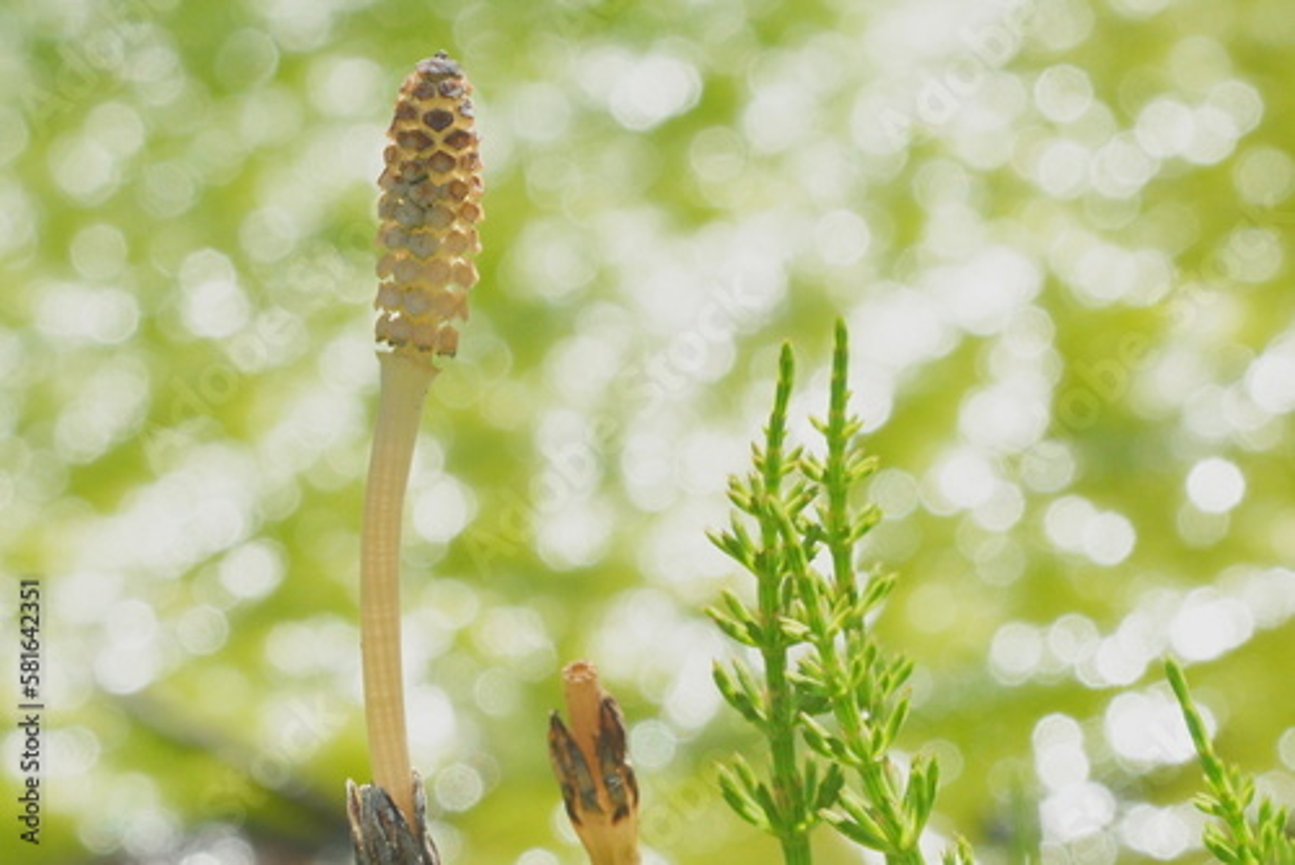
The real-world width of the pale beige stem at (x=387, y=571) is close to 3 mm.
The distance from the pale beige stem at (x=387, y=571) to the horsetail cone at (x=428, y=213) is 34 mm.
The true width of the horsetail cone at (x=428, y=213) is 9 mm.
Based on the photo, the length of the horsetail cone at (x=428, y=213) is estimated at 28 mm.
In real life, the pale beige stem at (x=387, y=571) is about 43 mm long.
